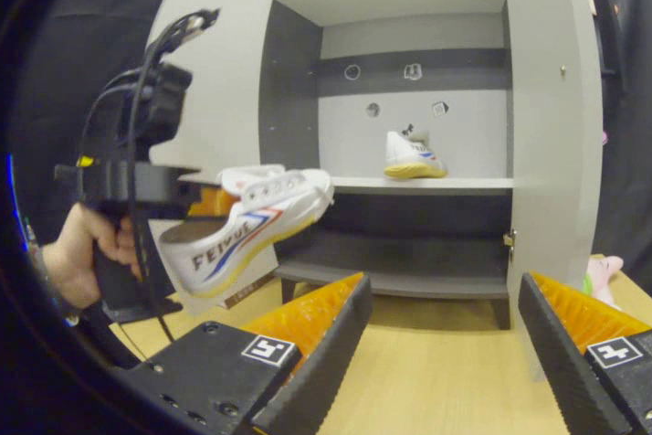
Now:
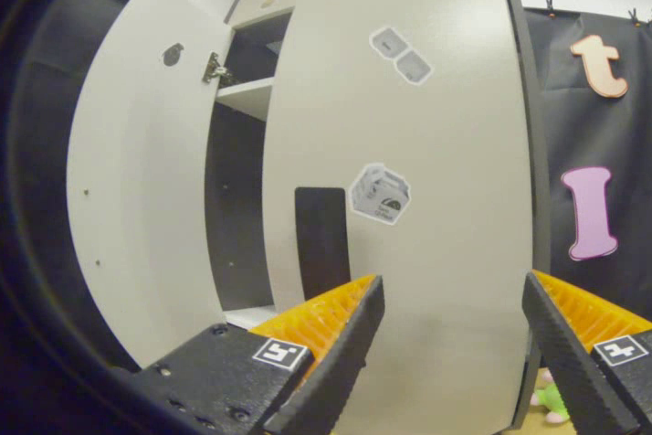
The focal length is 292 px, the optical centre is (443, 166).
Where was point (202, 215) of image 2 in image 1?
[257, 78]
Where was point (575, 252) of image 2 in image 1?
hidden
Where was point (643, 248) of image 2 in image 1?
[630, 154]
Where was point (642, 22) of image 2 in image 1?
out of view
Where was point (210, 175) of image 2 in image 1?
[266, 50]
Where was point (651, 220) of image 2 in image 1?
[638, 127]
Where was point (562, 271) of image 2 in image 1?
hidden
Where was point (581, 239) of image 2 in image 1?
hidden
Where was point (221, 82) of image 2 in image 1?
out of view
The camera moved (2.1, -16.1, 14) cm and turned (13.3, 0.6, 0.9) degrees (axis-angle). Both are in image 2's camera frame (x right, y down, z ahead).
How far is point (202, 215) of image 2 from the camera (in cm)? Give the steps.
In image 1: (257, 78)
Lens distortion: too large to triangulate
Depth by eye ≈ 33.3 cm
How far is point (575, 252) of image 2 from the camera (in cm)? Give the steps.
In image 1: hidden, so can't triangulate
Depth by eye ≈ 76.0 cm
